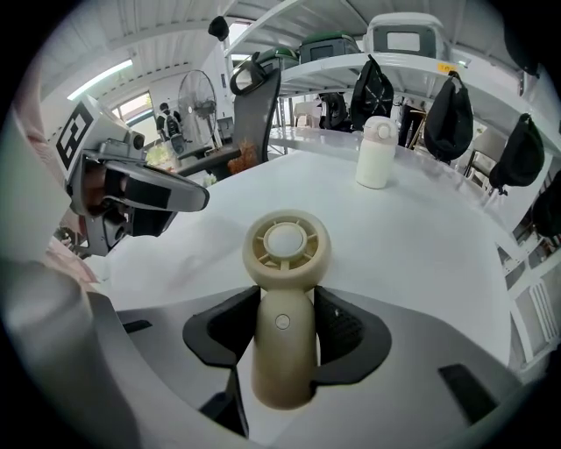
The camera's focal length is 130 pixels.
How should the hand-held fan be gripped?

Gently, by its handle

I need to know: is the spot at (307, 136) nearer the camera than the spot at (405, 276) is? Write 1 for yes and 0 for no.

0

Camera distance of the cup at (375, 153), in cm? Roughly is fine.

20 cm

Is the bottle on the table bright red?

No, the bottle on the table is white or cream.

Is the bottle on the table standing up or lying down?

It is standing upright.

